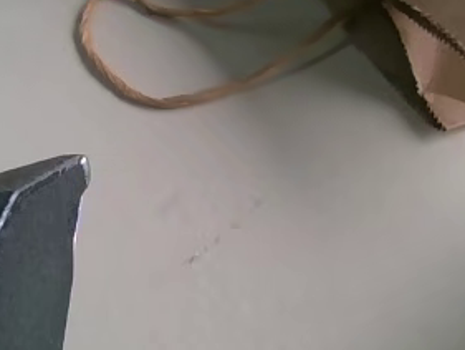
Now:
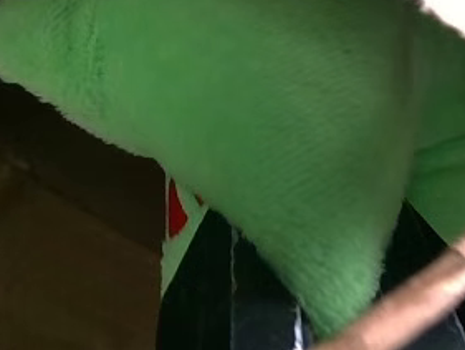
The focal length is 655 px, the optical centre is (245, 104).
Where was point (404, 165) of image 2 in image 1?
out of view
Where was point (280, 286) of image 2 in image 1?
on the gripper
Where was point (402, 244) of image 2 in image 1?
on the gripper
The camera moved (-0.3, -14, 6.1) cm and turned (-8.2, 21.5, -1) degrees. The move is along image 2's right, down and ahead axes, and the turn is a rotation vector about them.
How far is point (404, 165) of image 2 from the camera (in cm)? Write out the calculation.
Match in image 1: out of view, so can't triangulate
Depth by eye ≈ 7.4 cm
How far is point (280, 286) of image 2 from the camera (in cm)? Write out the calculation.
Match in image 1: it moves with the camera, so can't triangulate
Depth by eye ≈ 6.6 cm
